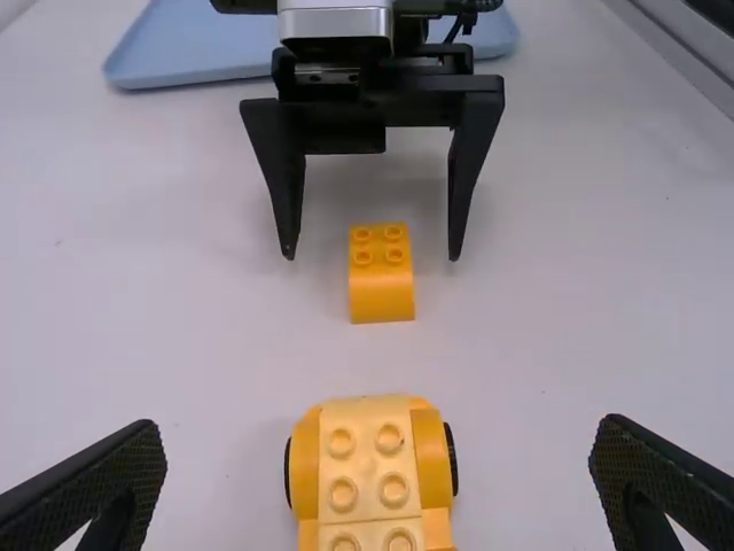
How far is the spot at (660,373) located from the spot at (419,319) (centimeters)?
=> 11.1 cm
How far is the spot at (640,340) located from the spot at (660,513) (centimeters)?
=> 14.8 cm
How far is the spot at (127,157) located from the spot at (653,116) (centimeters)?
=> 39.1 cm
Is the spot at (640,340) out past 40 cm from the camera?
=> No
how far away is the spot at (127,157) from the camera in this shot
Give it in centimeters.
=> 33.3 cm
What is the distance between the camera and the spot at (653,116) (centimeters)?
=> 32.7 cm
